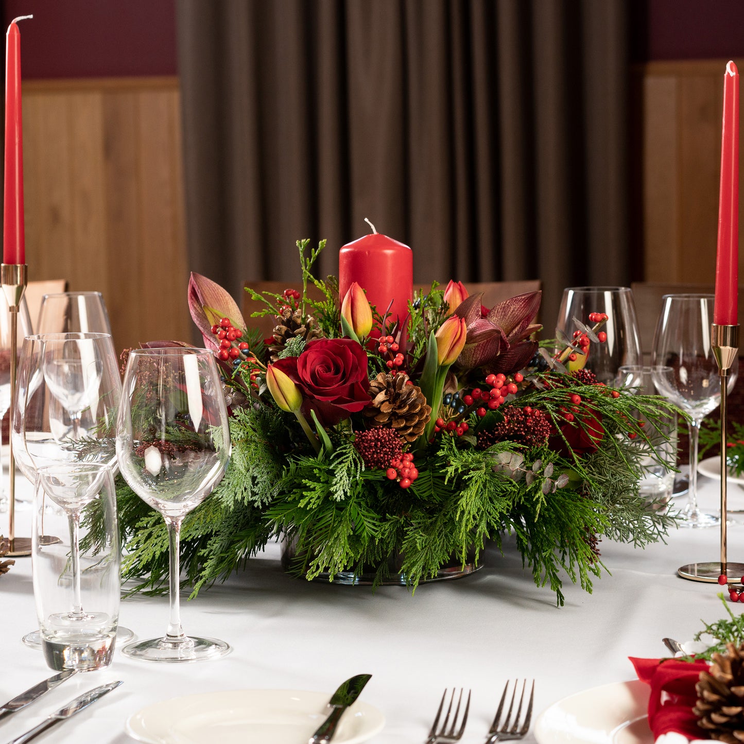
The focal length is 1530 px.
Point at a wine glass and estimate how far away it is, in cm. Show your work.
Pixel: (172, 462)
Endpoints: (172, 348), (176, 660)
Size in pixels = sqrt((176 - 172)^2 + (660 - 348)^2) = 312 px
Physical size ≈ 23.7 cm
Depth = focal length * physical size / size in pixels = 1530 * 23.7 / 312 = 116.2 cm
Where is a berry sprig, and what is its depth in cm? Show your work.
Pixel: (235, 349)
Endpoints: (218, 323), (257, 386)
Size in pixels = sqrt((257 - 218)^2 + (386 - 323)^2) = 74 px
Physical size ≈ 6.7 cm
Depth = focal length * physical size / size in pixels = 1530 * 6.7 / 74 = 138.5 cm
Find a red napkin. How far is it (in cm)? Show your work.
Pixel: (672, 695)
Endpoints: (661, 660), (687, 737)
Size in pixels = sqrt((687 - 661)^2 + (737 - 660)^2) = 81 px
Physical size ≈ 5.4 cm
Depth = focal length * physical size / size in pixels = 1530 * 5.4 / 81 = 102.0 cm
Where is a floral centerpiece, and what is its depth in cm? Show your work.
Pixel: (409, 442)
Endpoints: (123, 486), (650, 442)
Size in pixels = sqrt((650 - 123)^2 + (486 - 442)^2) = 529 px
Physical size ≈ 45.7 cm
Depth = focal length * physical size / size in pixels = 1530 * 45.7 / 529 = 132.2 cm
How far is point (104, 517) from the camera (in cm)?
115.8
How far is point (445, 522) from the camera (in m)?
1.290
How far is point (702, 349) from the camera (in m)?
1.570
